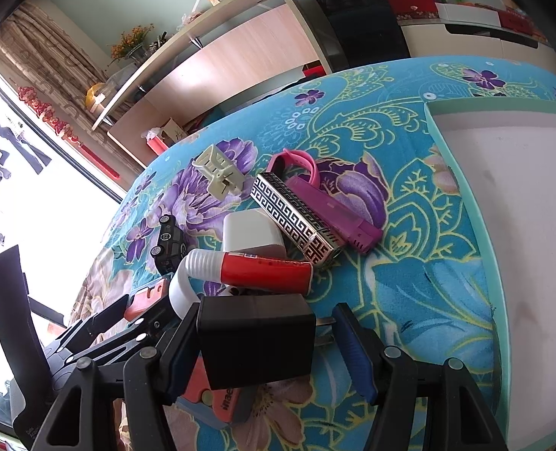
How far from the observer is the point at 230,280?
4.96 inches

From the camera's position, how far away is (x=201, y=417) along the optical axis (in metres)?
0.10

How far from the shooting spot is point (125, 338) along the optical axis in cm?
10.9

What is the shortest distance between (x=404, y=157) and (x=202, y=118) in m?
1.58

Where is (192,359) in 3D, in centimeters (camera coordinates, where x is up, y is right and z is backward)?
(-5.6, -3.6, -8.1)

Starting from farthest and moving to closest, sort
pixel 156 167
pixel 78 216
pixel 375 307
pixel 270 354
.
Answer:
pixel 78 216
pixel 156 167
pixel 375 307
pixel 270 354

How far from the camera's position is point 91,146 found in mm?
1034

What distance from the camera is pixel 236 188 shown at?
0.24 m

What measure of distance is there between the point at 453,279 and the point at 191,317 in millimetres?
134

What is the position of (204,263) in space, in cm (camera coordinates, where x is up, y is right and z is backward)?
(-2.2, -4.2, -12.7)

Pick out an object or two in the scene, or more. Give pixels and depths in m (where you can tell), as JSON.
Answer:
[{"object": "black charger block", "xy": [255, 343], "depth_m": 0.085}, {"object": "black-and-gold patterned bar", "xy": [293, 221], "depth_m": 0.145}, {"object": "white adapter", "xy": [252, 233], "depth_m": 0.152}, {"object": "white cap", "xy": [205, 265], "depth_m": 0.127}, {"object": "purple bar", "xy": [335, 214], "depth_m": 0.145}, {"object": "pink watch band", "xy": [297, 163]}]

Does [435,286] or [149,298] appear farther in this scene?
[149,298]

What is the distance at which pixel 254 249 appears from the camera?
5.60 inches

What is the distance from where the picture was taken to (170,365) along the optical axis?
6.2cm

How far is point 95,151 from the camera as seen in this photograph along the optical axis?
1061 mm

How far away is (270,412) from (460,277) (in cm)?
12.9

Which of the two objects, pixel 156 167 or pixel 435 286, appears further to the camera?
pixel 156 167

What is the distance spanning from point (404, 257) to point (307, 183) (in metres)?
0.08
